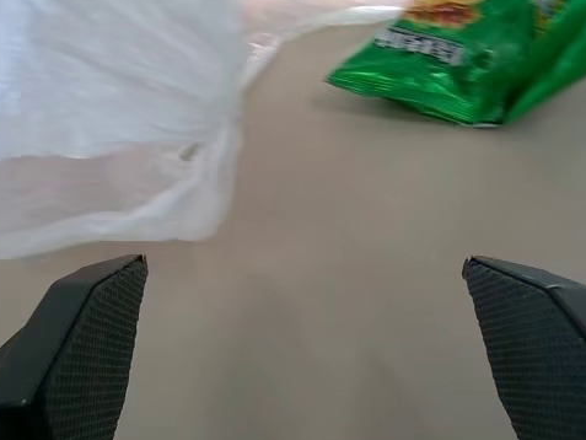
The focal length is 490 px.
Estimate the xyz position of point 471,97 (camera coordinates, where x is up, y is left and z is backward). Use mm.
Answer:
(54, -79, -224)

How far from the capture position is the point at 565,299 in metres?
0.076

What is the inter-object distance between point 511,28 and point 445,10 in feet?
0.107

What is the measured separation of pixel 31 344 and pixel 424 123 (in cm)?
20.1

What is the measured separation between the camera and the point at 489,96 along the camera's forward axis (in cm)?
22.4

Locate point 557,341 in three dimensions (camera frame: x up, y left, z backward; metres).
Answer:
(-0.018, -0.039, -0.074)

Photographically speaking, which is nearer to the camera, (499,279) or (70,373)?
(70,373)

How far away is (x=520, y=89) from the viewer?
224 millimetres

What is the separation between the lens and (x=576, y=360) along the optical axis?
0.225 feet

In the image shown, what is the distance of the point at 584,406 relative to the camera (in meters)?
0.067

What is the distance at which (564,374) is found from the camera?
2.80 inches

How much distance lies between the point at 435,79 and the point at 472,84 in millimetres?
16

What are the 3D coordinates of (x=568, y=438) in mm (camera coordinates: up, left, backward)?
(-31, -39, -70)

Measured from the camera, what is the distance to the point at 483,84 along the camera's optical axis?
0.224 meters

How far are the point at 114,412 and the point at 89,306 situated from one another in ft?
0.070

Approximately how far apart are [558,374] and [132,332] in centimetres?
7.2

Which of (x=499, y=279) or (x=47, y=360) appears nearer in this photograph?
(x=47, y=360)

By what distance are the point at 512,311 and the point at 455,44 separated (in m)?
0.177

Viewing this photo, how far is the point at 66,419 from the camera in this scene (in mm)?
60

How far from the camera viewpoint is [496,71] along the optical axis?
22.4 cm
